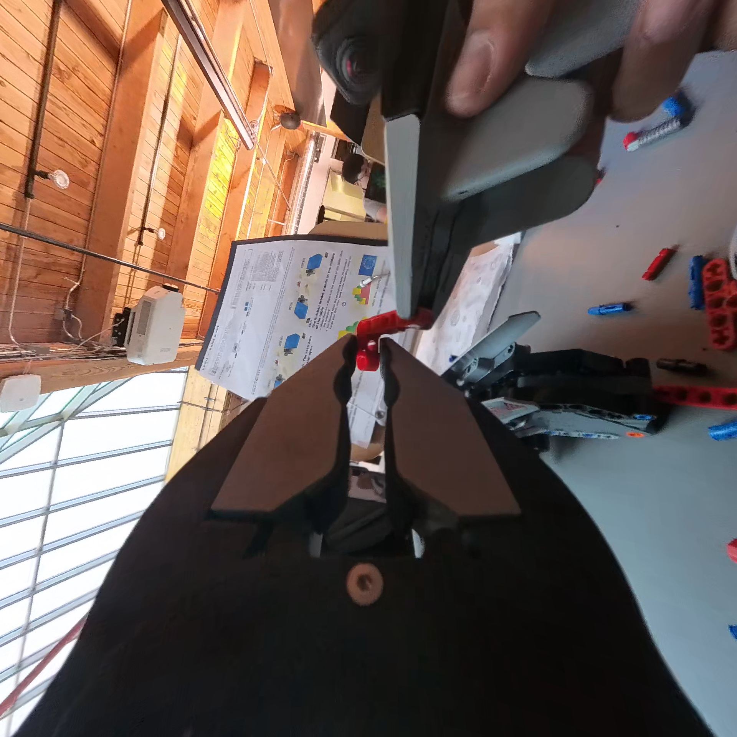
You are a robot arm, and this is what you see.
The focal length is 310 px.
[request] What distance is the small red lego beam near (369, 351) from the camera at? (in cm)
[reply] 13.6
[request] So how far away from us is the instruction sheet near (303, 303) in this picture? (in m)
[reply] 0.497
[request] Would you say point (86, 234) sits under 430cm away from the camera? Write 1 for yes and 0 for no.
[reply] 1
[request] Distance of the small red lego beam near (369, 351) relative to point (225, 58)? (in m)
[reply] 5.431
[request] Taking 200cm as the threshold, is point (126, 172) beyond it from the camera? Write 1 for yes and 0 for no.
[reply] 1
